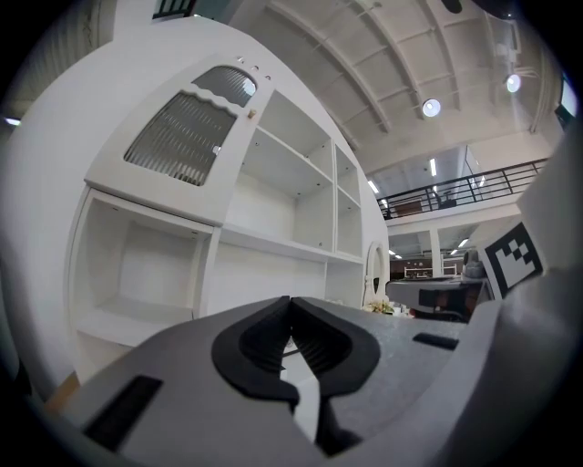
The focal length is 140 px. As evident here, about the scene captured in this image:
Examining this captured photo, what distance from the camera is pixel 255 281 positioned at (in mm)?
550

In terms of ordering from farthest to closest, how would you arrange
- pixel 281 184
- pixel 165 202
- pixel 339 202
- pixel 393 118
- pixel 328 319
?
pixel 393 118 → pixel 339 202 → pixel 281 184 → pixel 165 202 → pixel 328 319

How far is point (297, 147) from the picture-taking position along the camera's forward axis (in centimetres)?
76.6

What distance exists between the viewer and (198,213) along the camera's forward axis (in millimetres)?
227

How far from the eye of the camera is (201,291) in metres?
0.232

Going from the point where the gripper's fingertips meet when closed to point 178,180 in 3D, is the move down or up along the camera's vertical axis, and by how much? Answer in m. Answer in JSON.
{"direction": "up", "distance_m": 0.149}

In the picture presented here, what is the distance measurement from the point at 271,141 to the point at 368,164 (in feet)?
19.484

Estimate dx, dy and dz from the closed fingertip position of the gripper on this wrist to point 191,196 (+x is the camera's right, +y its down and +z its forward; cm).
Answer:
(-19.4, -11.8, 11.2)

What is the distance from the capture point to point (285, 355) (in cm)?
51.3

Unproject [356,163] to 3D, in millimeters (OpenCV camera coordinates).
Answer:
(905, -927, 1677)

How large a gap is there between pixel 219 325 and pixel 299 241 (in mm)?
606

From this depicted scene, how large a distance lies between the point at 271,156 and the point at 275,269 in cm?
48.0

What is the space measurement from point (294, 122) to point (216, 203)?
643 millimetres

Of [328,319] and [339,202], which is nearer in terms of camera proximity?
[328,319]

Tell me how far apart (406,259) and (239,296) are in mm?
8682

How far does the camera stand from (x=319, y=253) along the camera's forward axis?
474 millimetres

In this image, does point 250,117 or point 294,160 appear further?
point 294,160

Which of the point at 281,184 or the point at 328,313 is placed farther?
the point at 281,184

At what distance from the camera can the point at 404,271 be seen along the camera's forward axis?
19.865ft

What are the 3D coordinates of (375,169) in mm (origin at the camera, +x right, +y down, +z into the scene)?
(3278, -2392, 4562)

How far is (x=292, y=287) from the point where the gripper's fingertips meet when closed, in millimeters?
606

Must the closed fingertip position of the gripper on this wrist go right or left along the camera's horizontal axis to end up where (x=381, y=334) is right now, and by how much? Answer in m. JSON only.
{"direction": "right", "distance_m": 0.037}

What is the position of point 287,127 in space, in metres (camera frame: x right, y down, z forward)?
(-0.018, -0.557, 0.635)

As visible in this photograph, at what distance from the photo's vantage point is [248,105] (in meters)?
0.326

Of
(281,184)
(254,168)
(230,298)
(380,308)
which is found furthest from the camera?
(380,308)

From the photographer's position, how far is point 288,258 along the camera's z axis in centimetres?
67.9

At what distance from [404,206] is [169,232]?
5.459 m
